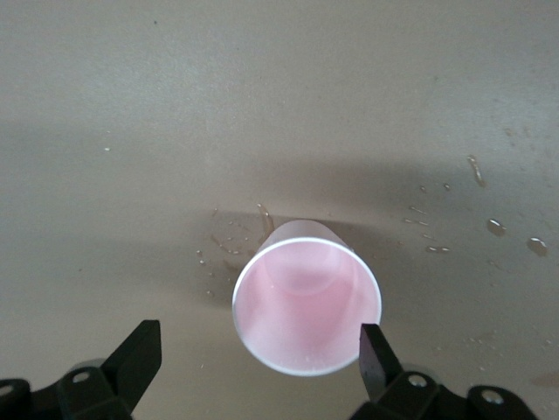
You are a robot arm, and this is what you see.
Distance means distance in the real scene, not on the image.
Distance (the spot at pixel (97, 226), the spot at pixel (369, 344)) - 0.22 metres
distance camera to the spot at pixel (350, 164) - 0.24 metres
closer: the spot at pixel (50, 273) or the spot at pixel (369, 344) - The spot at pixel (369, 344)
the spot at pixel (27, 286) depth from viewpoint - 0.27 metres
camera-to-spot at pixel (392, 283) distance - 0.26 metres
